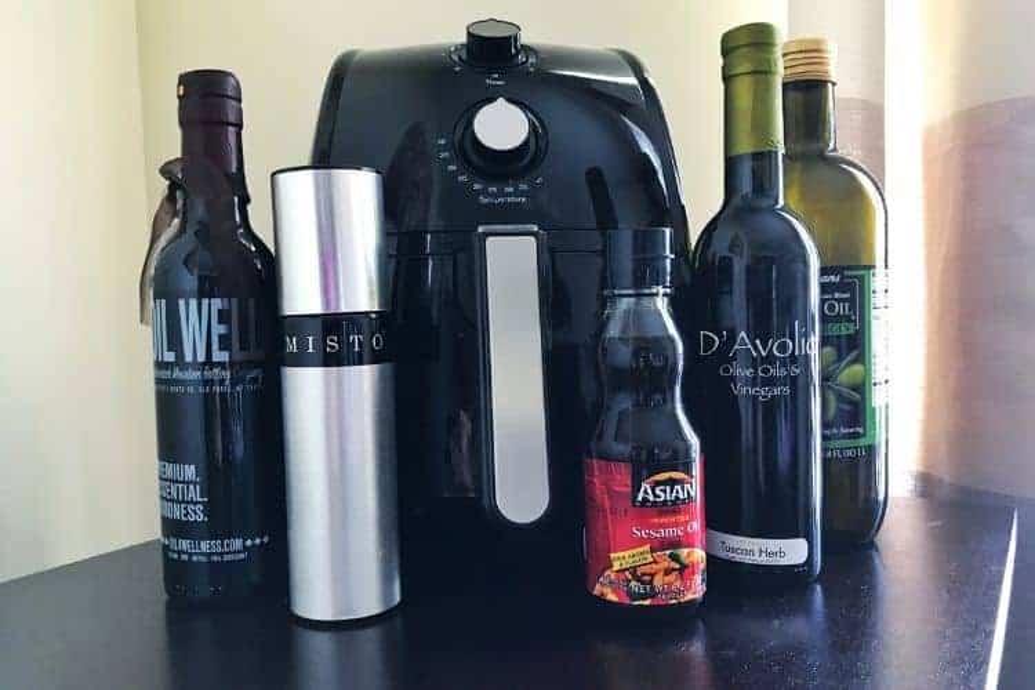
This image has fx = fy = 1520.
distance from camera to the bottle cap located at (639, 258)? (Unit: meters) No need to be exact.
0.72 meters
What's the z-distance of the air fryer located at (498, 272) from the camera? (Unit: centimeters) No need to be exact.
75 centimeters
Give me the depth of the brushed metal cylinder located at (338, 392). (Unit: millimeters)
717 millimeters
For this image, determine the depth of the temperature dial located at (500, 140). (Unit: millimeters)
785 millimeters
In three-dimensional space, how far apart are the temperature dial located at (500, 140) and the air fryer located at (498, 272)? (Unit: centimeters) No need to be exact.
8 centimeters
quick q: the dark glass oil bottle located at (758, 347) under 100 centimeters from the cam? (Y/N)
Y
